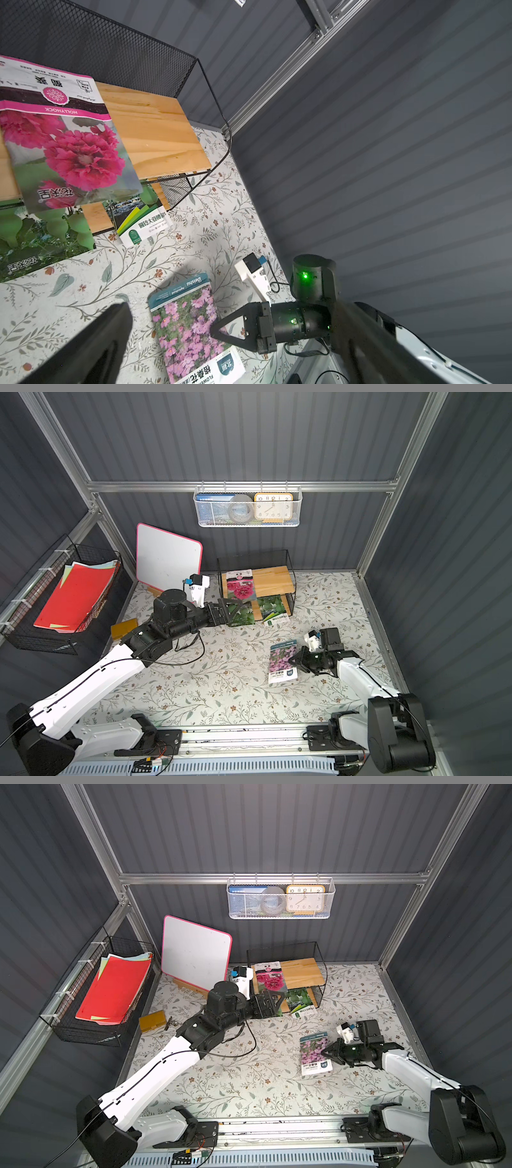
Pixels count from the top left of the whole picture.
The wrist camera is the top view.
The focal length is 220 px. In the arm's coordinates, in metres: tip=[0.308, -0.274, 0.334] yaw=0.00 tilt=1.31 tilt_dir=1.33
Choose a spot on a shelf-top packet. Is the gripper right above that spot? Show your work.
Shelf-top packet: pixel (62, 133)
Spot straight below the gripper: (62, 373)
Error right in the image: about -0.119 m
Error up in the image: about 0.177 m
Image right, in the arm's axes = (cos(yaw), sin(yaw)) = (cos(0.00), sin(0.00)) = (1.000, 0.000)
Image up, in the arm's axes = (-sin(yaw), cos(yaw)) = (0.000, 1.000)
Move = error right * image right + error up * image up = -0.119 * (1.000, 0.000) + 0.177 * (0.000, 1.000) = (-0.119, 0.177) m
Goal = tip + move = (0.308, -0.274) + (-0.119, 0.177) = (0.189, -0.097) m
Distance to move = sqrt((-0.119)^2 + 0.177^2) = 0.213 m
Lined up (within 0.02 m)? 0.213 >= 0.02, so no
